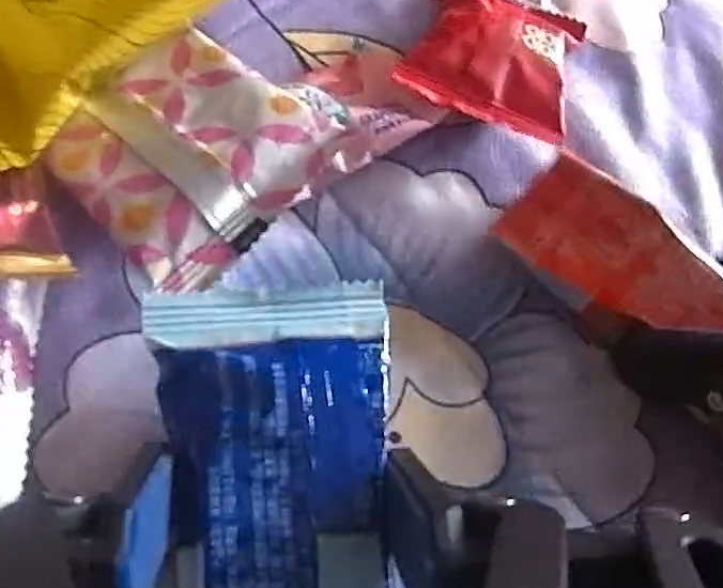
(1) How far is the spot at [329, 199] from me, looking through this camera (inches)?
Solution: 8
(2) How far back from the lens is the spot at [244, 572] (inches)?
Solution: 5
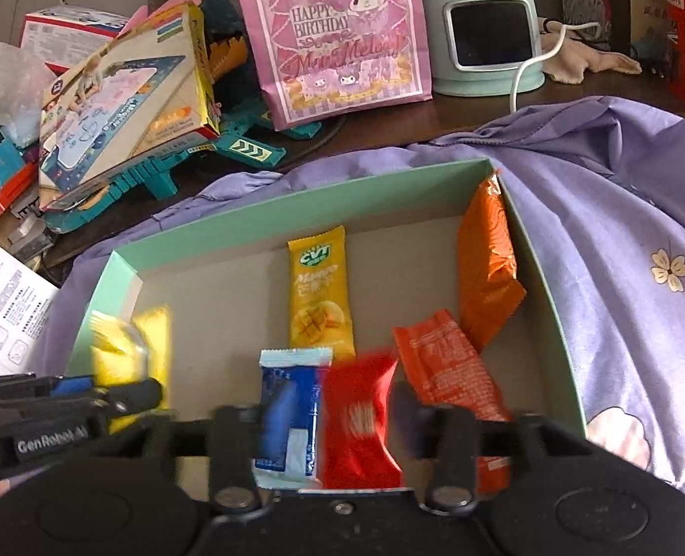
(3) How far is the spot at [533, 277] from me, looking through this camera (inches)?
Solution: 8
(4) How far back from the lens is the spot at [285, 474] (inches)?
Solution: 8
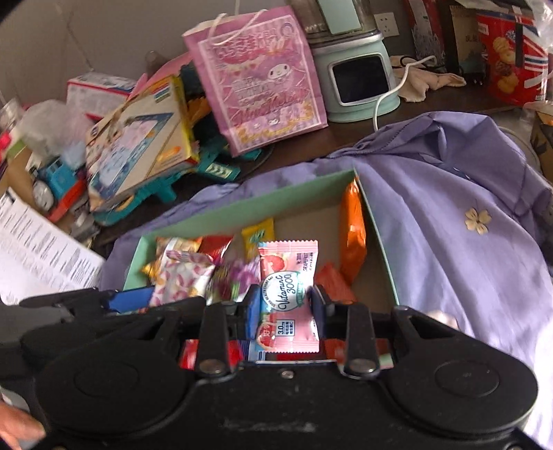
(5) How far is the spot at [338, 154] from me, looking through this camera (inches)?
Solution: 18
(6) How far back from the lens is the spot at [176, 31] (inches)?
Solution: 23
